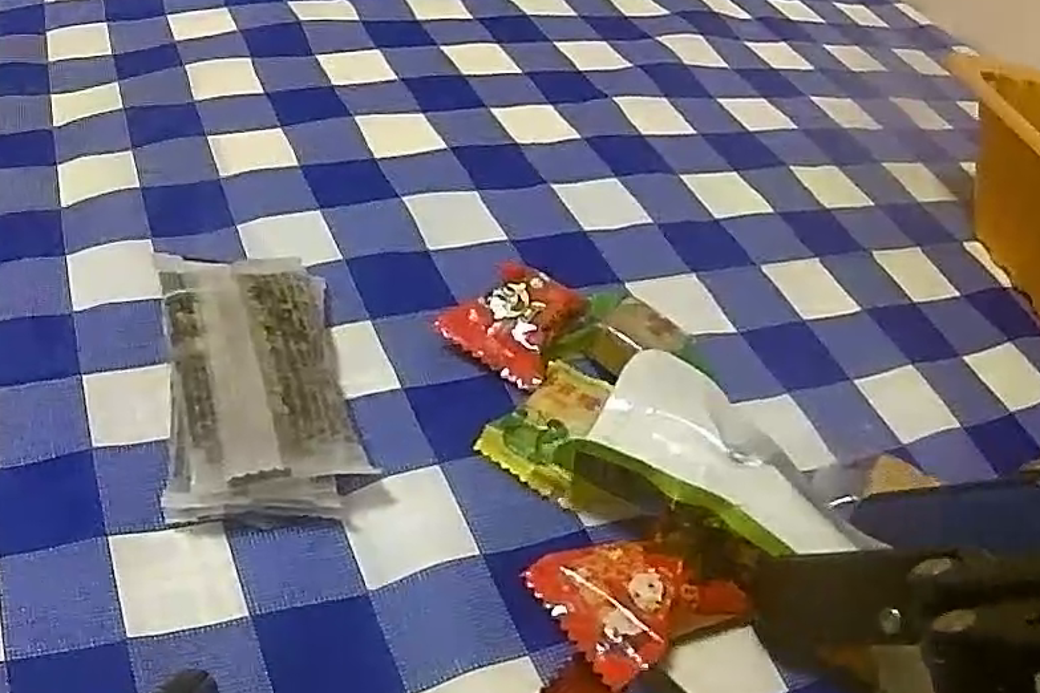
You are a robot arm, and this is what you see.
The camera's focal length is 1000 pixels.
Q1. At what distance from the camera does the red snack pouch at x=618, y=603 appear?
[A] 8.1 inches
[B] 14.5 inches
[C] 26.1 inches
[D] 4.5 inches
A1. A

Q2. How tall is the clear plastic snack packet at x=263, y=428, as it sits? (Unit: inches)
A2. 0.7 inches

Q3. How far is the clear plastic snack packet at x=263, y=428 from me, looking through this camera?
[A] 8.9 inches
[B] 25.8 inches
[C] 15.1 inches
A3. A

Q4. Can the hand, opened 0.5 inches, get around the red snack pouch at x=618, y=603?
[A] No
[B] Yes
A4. A

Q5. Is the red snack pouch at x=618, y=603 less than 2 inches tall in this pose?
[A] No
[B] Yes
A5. B

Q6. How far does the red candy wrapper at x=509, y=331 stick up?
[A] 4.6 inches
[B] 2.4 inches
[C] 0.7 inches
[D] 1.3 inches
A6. C

